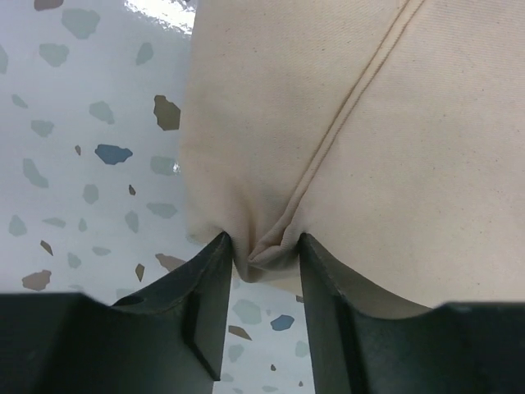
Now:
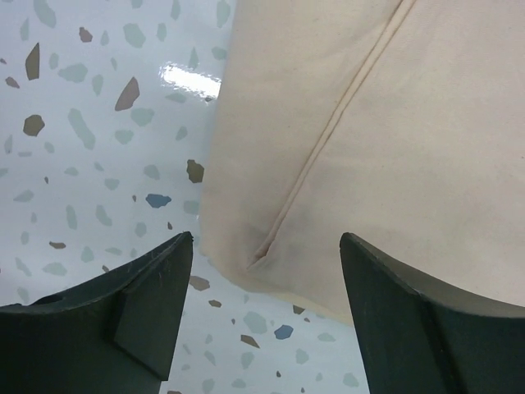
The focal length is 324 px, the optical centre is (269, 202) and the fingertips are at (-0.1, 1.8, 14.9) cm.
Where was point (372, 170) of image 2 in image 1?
[430, 120]
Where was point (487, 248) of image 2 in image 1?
out of view
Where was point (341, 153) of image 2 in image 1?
[394, 91]
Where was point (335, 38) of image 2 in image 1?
out of view
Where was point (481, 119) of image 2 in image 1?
out of view
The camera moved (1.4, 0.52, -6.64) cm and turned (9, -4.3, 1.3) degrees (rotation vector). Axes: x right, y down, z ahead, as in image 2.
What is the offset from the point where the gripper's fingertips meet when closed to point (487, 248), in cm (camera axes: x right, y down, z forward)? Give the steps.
Match in image 1: out of view, so can't triangulate
Estimated depth ≈ 20.5 cm
Right of the camera ≈ 14.0 cm
Down from the camera ≈ 3.0 cm
Offset = (right, down, depth) - fingertips = (14.0, 3.0, 20.5) - (-0.1, 1.8, 14.9) = (14.1, 1.2, 5.6) cm
Between the fingers? no
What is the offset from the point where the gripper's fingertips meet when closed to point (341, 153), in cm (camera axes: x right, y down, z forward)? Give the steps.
Match in image 1: (394, 91)
Lens distortion: small
Without the rotation = (394, 91) rotated by (-9, 4.3, -1.3) degrees = (415, 140)
Parallax in x = 415 - 341 = 74 px
Pixels from centre = 415 - 269 = 146 px
Depth = (focal length · move right - pixels from centre · move ahead) / parallax = (324 · 1.4 - 146 · (-6.64)) / 74 = (453.6 - (-969.44)) / 74 = 1423.04 / 74 = 19.2 cm
Right of the camera = (x - centre x) · depth / focal length = (341 - 269) · 19.2 / 324 = 4.3 cm
Down from the camera = (y - centre y) · depth / focal length = (153 - 202) · 19.2 / 324 = -2.9 cm
Offset = (right, down, depth) - fingertips = (4.3, -2.9, 19.2) - (-0.1, 1.8, 14.9) = (4.4, -4.7, 4.3) cm
Between the fingers? no
